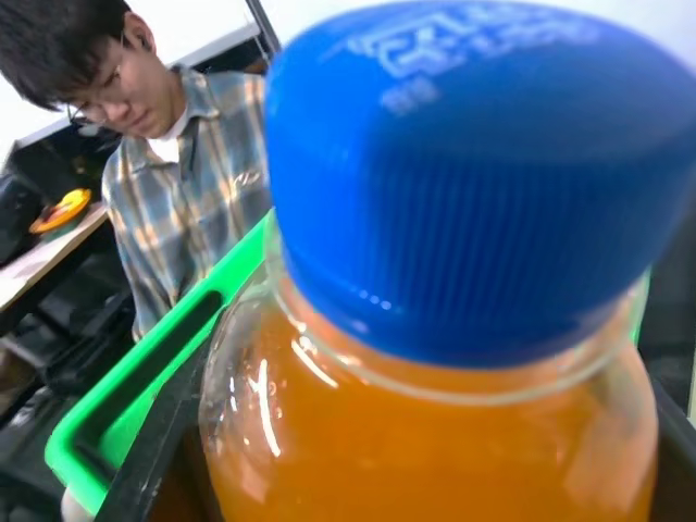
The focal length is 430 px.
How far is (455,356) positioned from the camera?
7.7 centimetres

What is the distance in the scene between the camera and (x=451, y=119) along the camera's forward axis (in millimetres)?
89

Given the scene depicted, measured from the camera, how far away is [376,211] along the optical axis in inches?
2.94

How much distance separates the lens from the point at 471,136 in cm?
8.6

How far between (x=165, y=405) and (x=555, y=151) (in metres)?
0.09

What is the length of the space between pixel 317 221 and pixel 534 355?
0.155 feet

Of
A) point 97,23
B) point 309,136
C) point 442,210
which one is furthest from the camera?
point 97,23

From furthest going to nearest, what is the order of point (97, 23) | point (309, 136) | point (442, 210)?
point (97, 23)
point (309, 136)
point (442, 210)

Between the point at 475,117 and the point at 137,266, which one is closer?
the point at 475,117

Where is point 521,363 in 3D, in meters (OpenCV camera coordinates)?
(0.032, 0.019, 0.080)

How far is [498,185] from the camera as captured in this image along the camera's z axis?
78 mm

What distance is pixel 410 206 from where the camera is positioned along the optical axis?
0.07m

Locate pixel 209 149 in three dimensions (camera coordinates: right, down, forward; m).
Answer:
(-0.256, -0.207, 0.788)

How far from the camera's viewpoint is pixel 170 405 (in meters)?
0.07

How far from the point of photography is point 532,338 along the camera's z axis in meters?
0.08

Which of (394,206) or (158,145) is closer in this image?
(394,206)

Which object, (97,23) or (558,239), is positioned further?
(97,23)

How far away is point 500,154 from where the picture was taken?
0.08 metres

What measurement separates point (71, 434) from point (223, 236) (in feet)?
1.97

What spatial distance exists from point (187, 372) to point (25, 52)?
75.1 cm

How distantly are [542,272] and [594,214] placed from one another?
0.089 ft

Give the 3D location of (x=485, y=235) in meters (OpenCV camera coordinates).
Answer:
(0.023, -0.004, 0.071)
